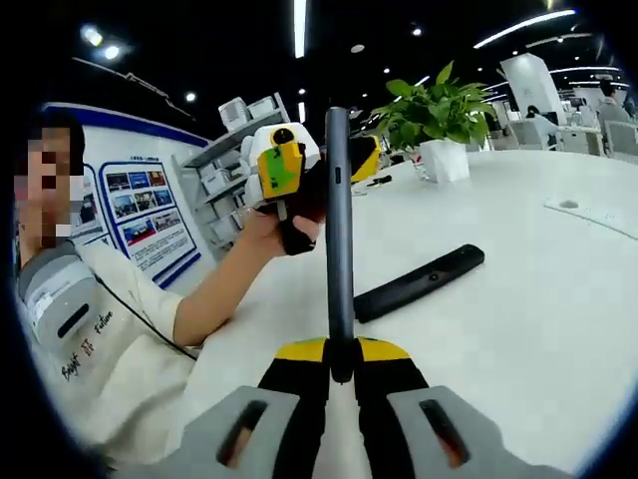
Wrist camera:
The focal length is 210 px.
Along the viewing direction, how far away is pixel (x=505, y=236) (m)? 0.205 meters
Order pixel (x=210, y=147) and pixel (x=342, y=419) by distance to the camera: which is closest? pixel (x=342, y=419)
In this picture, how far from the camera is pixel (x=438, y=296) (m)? 0.180 meters
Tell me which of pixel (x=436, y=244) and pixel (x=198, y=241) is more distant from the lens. pixel (x=198, y=241)
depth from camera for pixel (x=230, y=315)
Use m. 0.292 meters
